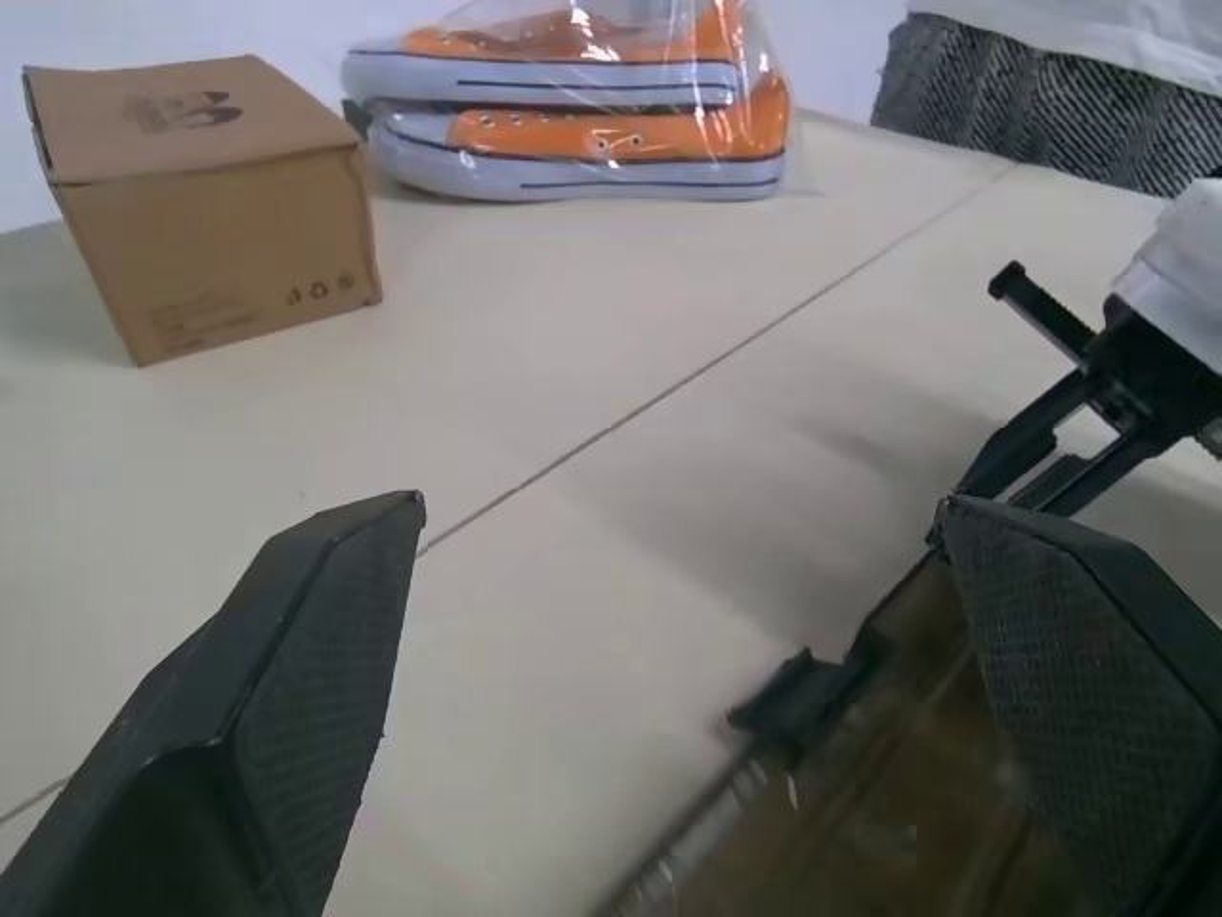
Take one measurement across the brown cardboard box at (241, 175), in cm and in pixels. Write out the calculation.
True span ≈ 12.2 cm
Edges: (66, 222), (359, 144)
Span in pixels = √((359 - 66)² + (222 - 144)²) = 303 px
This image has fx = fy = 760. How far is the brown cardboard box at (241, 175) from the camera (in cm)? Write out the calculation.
Distance from the camera = focal length · true span / span in pixels = 760 · 12.2 / 303 = 30.6 cm
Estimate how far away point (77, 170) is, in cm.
29.7
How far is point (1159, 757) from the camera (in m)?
0.062
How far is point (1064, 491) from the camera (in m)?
0.206
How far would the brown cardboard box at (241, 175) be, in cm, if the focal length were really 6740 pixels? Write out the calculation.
Distance from the camera = focal length · true span / span in pixels = 6740 · 12.2 / 303 = 271.4 cm
